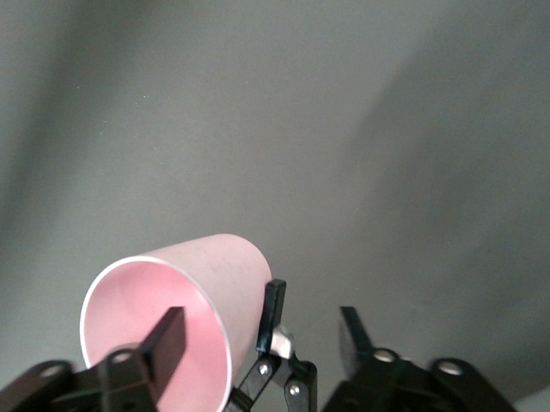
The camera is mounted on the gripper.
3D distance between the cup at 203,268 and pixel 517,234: 586 millimetres
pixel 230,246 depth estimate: 204 millimetres
